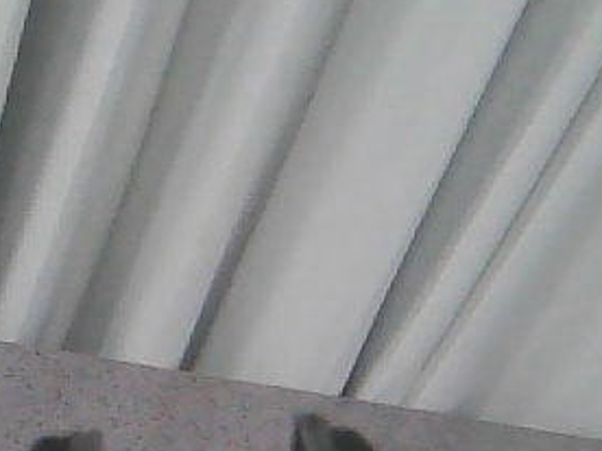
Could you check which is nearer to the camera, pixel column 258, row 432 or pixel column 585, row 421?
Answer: pixel column 258, row 432
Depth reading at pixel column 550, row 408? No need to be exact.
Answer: approximately 0.95 meters
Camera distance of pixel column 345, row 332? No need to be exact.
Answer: approximately 0.79 meters
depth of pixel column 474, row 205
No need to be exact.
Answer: approximately 0.79 meters
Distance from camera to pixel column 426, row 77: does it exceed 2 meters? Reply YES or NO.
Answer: NO
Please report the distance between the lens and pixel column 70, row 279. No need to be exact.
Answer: approximately 0.73 meters
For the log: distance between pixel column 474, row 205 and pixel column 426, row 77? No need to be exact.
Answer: approximately 0.11 meters
